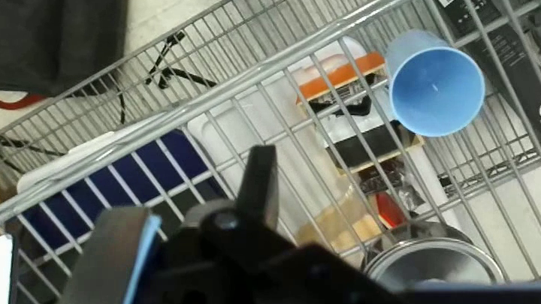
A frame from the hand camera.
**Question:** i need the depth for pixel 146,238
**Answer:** 11.1 cm

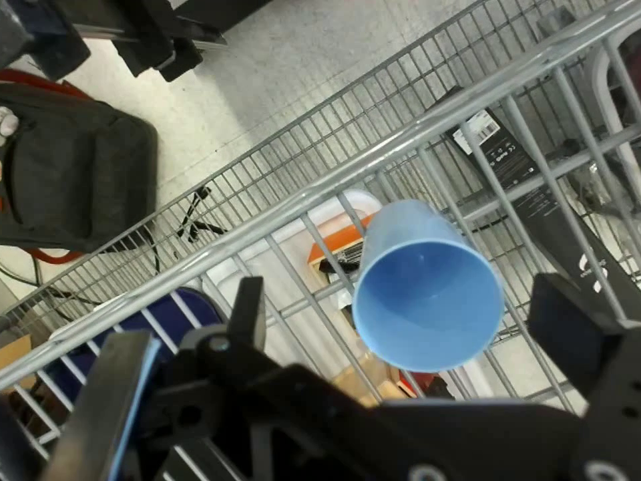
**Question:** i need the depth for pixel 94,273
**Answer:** 105.7 cm

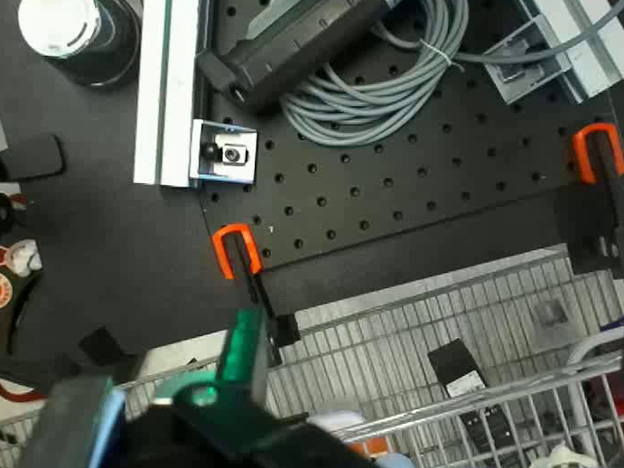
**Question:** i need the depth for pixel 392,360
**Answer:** 116.9 cm

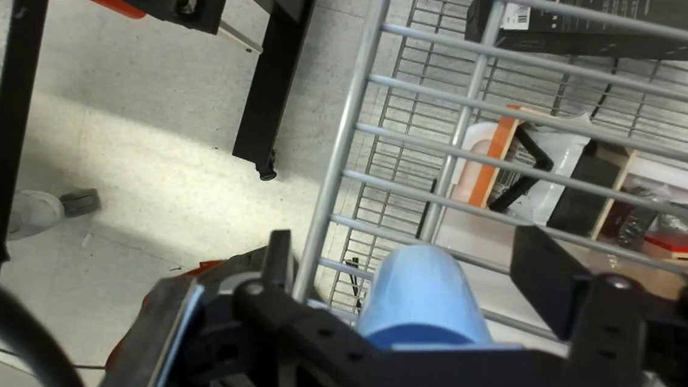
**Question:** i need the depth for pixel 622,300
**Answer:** 11.1 cm

